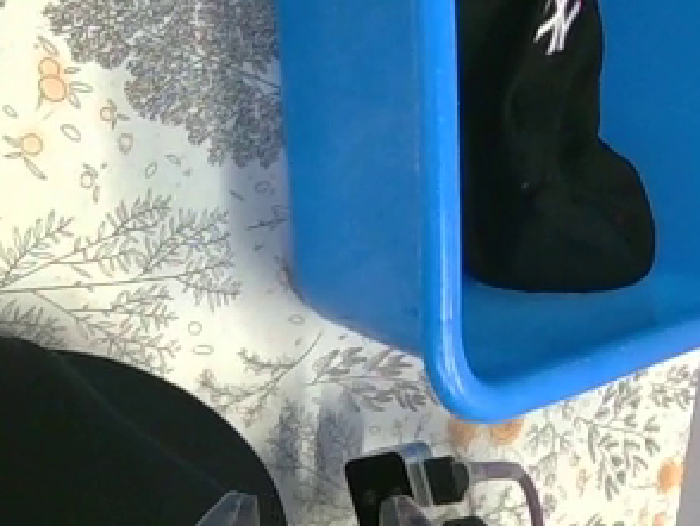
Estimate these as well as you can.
Q1. Judging from the image, how far is the spot at pixel <546, 353> from the spot at pixel <484, 8> (metres)? No need to be exact.
A1. The spot at pixel <546, 353> and the spot at pixel <484, 8> sit about 0.18 m from each other.

Q2. How far into the scene is the spot at pixel <63, 65>, counting from the camera (metres)? No need to be exact.
A2. The spot at pixel <63, 65> has a depth from the camera of 0.38 m.

Q3. Say the depth of the spot at pixel <248, 51>. I need it in metres. No need to be exact.
A3. The scene depth at the spot at pixel <248, 51> is 0.43 m.

